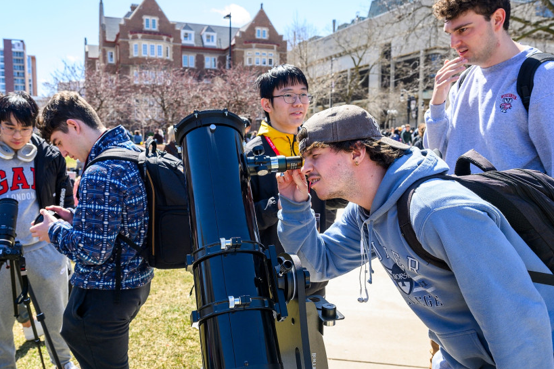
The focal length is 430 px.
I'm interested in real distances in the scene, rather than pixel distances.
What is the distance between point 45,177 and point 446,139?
293 centimetres

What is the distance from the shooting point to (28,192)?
127 inches

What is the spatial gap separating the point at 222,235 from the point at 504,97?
1.66 meters

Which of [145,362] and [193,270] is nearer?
[193,270]

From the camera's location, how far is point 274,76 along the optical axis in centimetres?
296

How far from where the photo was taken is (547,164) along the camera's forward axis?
205cm

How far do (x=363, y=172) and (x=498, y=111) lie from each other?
38.5 inches

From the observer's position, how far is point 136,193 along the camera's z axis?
2.20m

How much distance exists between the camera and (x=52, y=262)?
10.7 feet

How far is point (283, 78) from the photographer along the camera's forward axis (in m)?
2.92

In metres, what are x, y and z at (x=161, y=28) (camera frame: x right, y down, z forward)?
(-13.31, -17.96, 48.85)

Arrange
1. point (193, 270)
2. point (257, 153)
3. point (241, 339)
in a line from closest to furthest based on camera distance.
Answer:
point (241, 339) → point (193, 270) → point (257, 153)

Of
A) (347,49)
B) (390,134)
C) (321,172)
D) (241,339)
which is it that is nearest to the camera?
(241,339)

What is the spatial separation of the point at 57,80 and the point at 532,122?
30.5 meters

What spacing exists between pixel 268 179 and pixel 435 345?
4.85 ft

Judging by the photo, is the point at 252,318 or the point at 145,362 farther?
the point at 145,362

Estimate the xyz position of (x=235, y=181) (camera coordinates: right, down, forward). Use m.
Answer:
(-0.14, -0.01, 1.45)

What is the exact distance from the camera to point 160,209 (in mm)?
2226

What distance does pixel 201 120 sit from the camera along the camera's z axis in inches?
60.4

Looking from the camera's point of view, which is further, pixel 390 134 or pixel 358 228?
pixel 390 134

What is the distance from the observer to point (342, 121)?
63.9 inches

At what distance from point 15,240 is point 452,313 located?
2.85 metres

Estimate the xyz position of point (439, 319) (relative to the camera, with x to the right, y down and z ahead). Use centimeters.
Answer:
(59, 50, 161)
